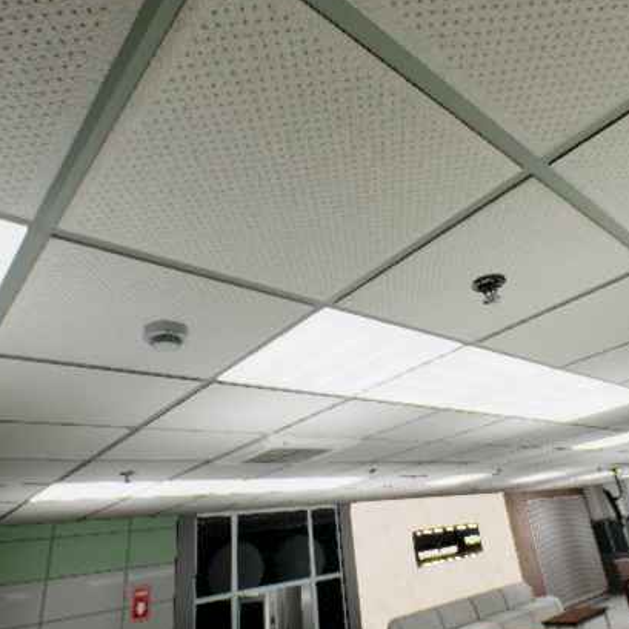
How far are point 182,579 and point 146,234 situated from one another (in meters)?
7.94

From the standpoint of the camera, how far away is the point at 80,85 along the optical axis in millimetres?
1072

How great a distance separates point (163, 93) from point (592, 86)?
99 centimetres

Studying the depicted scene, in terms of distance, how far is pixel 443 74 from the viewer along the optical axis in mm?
1060

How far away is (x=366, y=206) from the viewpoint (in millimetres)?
1475

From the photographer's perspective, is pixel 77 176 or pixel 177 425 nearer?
pixel 77 176

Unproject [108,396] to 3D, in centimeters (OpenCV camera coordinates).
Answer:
(-107, 43, 283)

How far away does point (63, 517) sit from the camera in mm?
7062

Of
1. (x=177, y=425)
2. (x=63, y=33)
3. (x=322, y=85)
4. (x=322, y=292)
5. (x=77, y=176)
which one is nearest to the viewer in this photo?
(x=63, y=33)

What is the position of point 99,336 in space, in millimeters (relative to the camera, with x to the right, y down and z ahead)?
(-854, 84, 2151)

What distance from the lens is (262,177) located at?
1.34 metres

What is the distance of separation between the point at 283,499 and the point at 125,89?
7.96m

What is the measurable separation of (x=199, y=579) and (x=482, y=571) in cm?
734

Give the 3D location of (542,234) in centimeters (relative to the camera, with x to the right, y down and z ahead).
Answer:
(82, -29, 167)

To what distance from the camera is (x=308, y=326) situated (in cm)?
223

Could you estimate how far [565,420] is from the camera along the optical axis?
4.89m

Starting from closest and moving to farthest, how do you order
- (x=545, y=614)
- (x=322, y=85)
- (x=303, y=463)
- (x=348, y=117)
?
(x=322, y=85)
(x=348, y=117)
(x=303, y=463)
(x=545, y=614)

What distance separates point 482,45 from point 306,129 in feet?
1.44

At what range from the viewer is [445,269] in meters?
1.85

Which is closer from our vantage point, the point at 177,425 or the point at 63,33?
the point at 63,33

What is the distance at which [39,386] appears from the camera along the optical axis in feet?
8.58

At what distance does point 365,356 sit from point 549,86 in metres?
1.74
